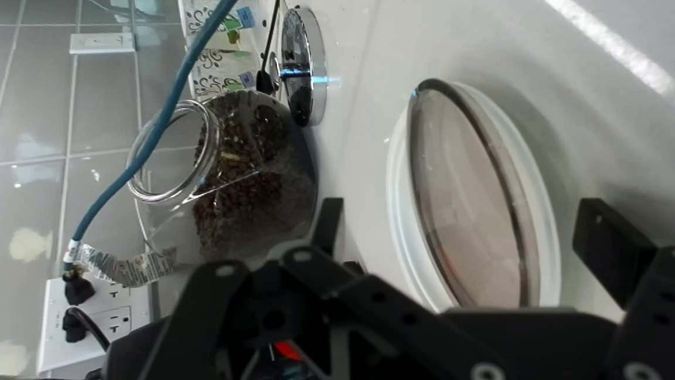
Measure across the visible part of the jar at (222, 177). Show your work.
Actual size ≈ 19.4 cm
Edge pixels: (134, 195), (311, 161)
Apparent size = √((311 − 134)² + (195 − 161)²) = 180 px
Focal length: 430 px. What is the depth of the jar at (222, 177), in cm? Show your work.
Depth = focal length × actual size ÷ apparent size = 430 × 19.4 ÷ 180 = 46.3 cm
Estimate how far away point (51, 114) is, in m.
0.749
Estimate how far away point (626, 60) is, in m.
0.147
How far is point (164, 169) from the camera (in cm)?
70.8
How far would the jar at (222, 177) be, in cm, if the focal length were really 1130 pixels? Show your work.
Depth = focal length × actual size ÷ apparent size = 1130 × 19.4 ÷ 180 = 121.8 cm
